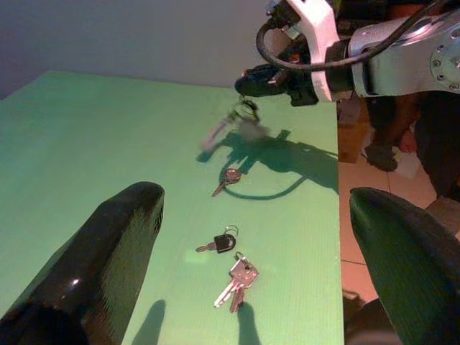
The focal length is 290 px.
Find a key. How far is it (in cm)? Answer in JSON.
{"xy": [224, 242], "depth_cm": 30.1}
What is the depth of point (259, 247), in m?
0.297
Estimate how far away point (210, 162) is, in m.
0.387
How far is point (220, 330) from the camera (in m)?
0.245
